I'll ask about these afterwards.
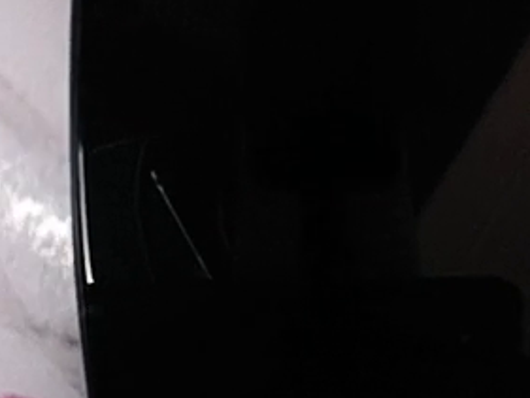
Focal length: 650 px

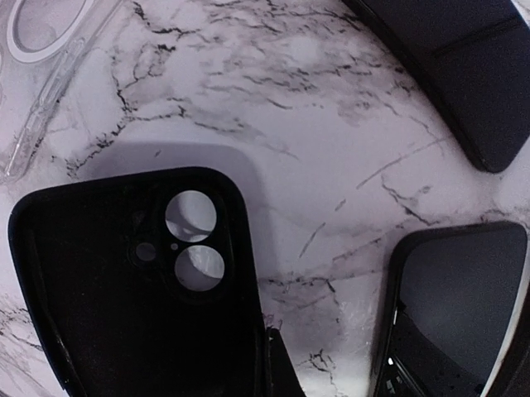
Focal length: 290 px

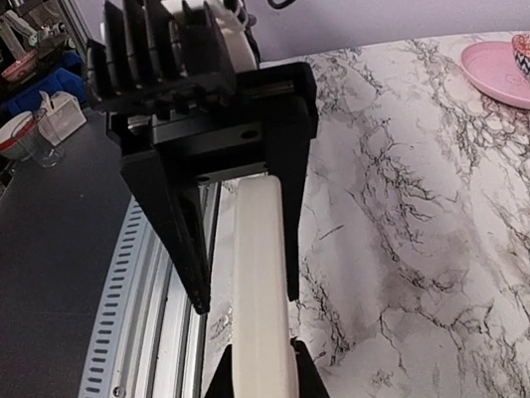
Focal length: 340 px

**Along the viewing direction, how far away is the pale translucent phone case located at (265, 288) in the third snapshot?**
The pale translucent phone case located at (265, 288) in the third snapshot has a depth from the camera of 7.3 centimeters.

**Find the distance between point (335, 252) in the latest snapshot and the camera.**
Point (335, 252) in the latest snapshot is at a depth of 31.5 centimeters.

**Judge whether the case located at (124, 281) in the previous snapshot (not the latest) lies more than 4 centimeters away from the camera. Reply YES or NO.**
YES

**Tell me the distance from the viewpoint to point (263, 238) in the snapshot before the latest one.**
The estimated depth of point (263, 238) in the snapshot before the latest one from the camera is 9.4 centimeters.

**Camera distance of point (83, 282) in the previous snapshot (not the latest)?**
Seen from the camera, point (83, 282) in the previous snapshot (not the latest) lies at a depth of 8.6 centimeters.

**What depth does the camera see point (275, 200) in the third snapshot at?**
The camera sees point (275, 200) in the third snapshot at a depth of 8.8 centimeters.

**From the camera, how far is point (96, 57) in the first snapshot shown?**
The distance between the lens and point (96, 57) in the first snapshot shown is 7.5 centimeters.

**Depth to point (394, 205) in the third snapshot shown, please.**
Looking through the camera, point (394, 205) in the third snapshot shown is about 33.4 centimeters away.

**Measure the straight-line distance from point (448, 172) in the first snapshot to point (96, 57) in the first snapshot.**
The 3D distance between point (448, 172) in the first snapshot and point (96, 57) in the first snapshot comes to 4.4 centimeters.

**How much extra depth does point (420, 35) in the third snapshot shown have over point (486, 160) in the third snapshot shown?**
The depth of point (420, 35) in the third snapshot shown minus the depth of point (486, 160) in the third snapshot shown comes out to 27.4 centimeters.

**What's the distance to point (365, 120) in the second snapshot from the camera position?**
Looking through the camera, point (365, 120) in the second snapshot is about 8.7 centimeters away.

